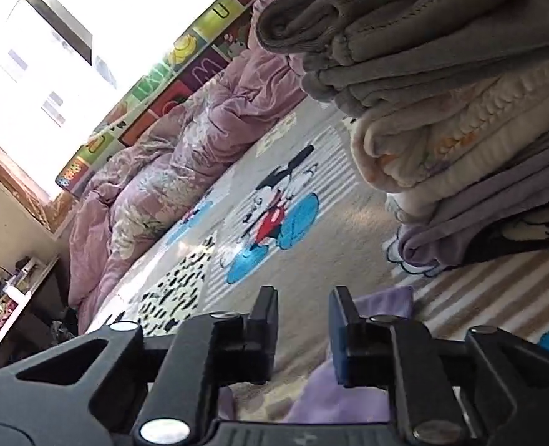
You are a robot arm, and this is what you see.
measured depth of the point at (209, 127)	1.396 meters.
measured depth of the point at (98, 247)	1.618 meters.
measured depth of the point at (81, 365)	0.082 meters.
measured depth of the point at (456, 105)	0.290 meters.
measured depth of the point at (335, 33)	0.294 meters.
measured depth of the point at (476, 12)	0.241 meters.
